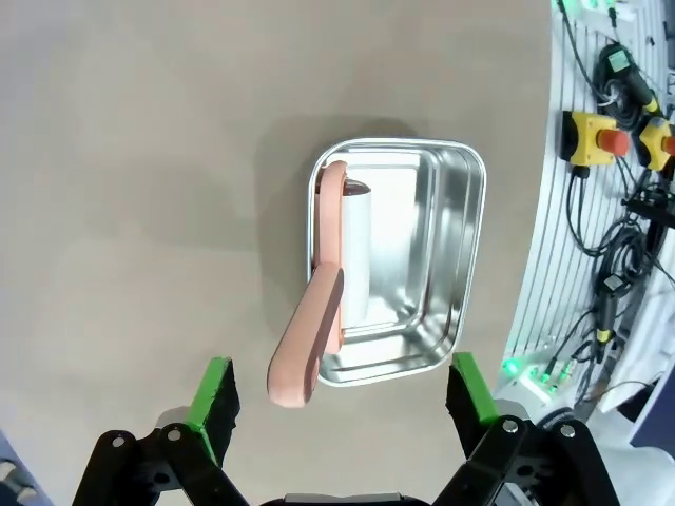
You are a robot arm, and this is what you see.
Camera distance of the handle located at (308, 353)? around 16.2 centimeters
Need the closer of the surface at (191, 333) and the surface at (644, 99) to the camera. the surface at (191, 333)
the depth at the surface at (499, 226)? around 34.0 centimeters
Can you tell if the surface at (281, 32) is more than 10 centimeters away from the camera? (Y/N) Y
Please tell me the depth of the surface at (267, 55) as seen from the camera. around 23.4 centimeters
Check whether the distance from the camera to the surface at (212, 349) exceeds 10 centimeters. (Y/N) Y
